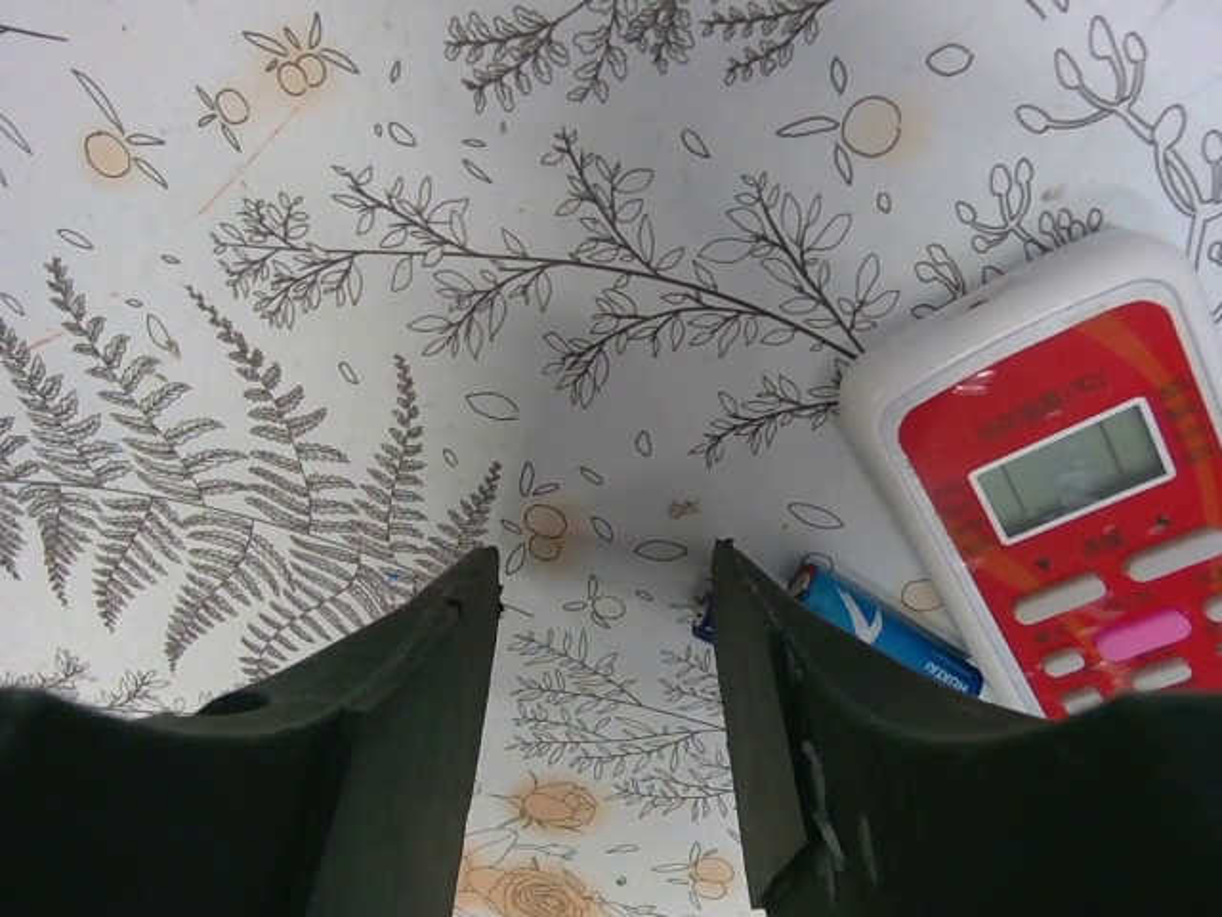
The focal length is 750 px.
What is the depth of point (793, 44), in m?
0.114
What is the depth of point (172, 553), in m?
0.174
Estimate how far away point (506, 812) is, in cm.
19.6
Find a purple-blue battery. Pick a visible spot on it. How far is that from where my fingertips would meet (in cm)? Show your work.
Where the fingertips would meet: at (604, 563), depth ≈ 14.9 cm
Purple-blue battery: at (821, 591), depth ≈ 14.6 cm
Forward = object depth - fingertip depth = 14.6 - 14.9 = -0.3 cm
Right of the fingertips ≈ 4.2 cm
Down from the fingertips ≈ 0.5 cm
Straight-line distance = sqrt(forward^2 + right^2 + down^2) = sqrt((-0.3)^2 + 4.2^2 + 0.5^2) = 4.2 cm
